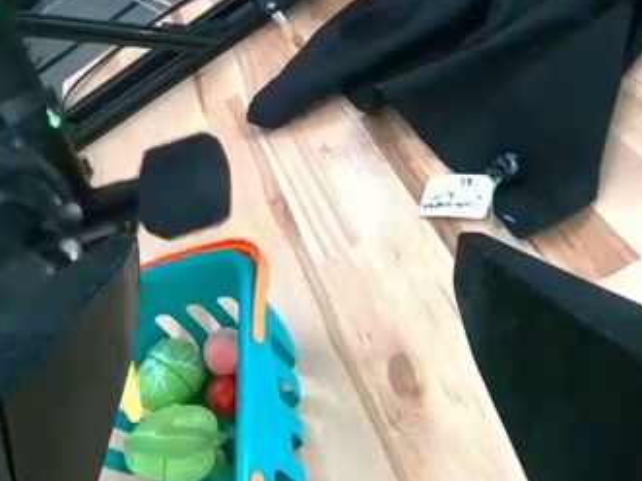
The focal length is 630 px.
What is the current distance between the fingertips and the black cloth at pixel <493, 41>? Tell me briefly. -> The black cloth at pixel <493, 41> lies roughly 16.3 inches from the fingertips.
